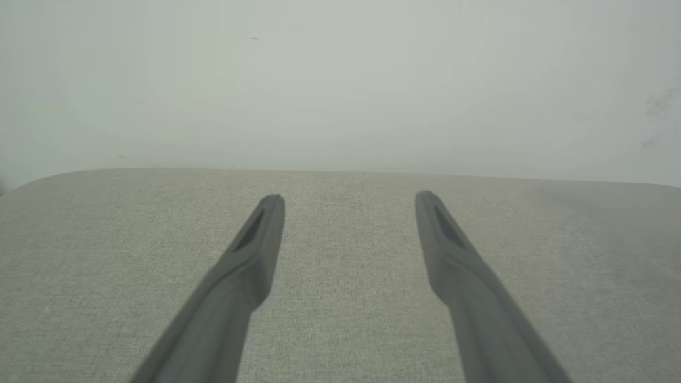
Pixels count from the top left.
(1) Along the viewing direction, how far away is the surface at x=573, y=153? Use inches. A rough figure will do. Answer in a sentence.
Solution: In camera coordinates, the surface at x=573, y=153 has a depth of 28 inches.
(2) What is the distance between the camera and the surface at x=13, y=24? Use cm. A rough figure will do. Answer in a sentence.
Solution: The distance between the lens and the surface at x=13, y=24 is 56 centimetres.
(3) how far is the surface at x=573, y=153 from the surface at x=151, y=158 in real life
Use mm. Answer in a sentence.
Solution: The vector from the surface at x=151, y=158 to the surface at x=573, y=153 has a length of 903 millimetres.
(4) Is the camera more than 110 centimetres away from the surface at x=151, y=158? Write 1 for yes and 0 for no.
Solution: 0
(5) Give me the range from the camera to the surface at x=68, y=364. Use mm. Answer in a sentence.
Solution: The distance from the camera to the surface at x=68, y=364 is 229 millimetres.
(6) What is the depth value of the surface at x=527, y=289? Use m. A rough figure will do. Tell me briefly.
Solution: The surface at x=527, y=289 is at a depth of 0.29 metres.
